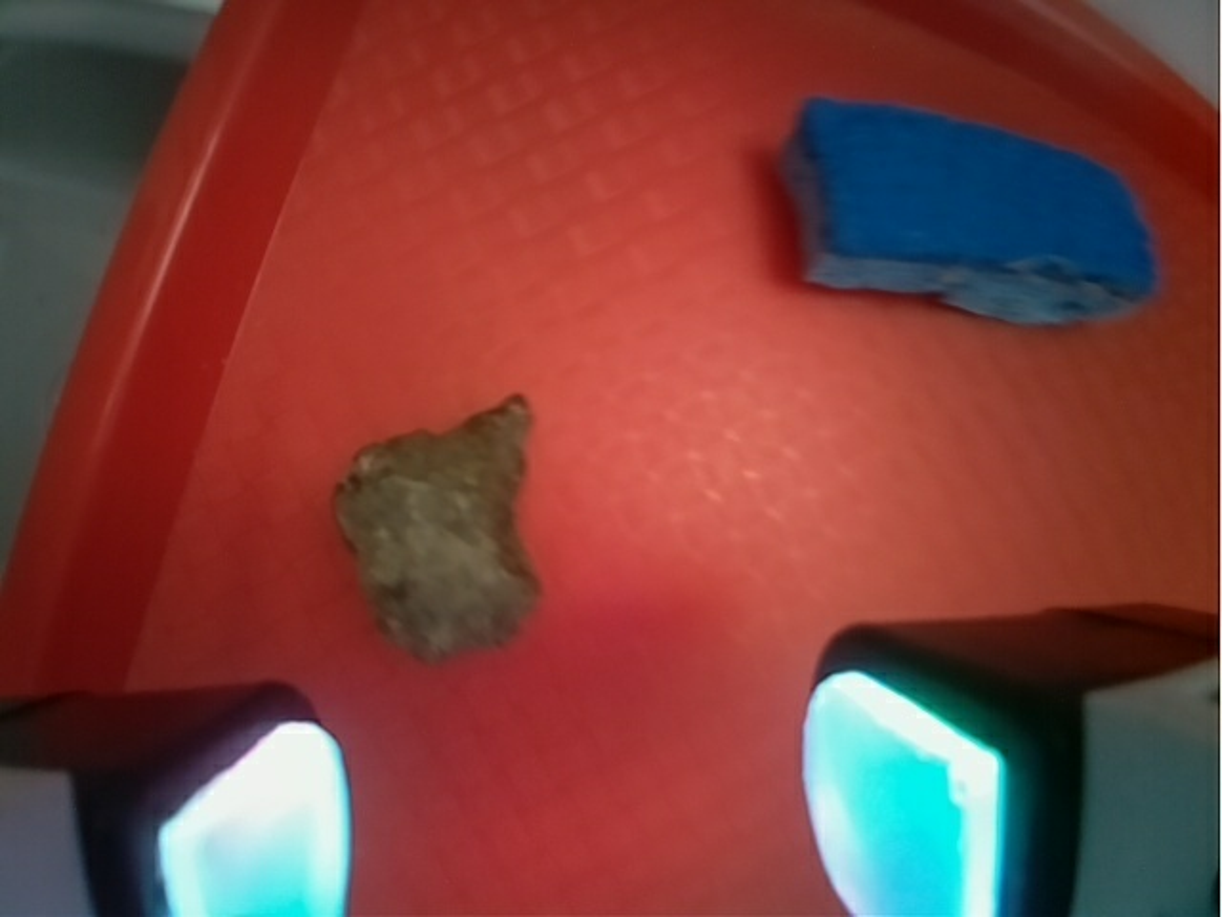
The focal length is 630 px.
* **camera range to the red tray:** 11.5 cm.
* **the blue sponge grasp width:** 3.2 cm.
* **shallower of the rock and the blue sponge:** The rock.
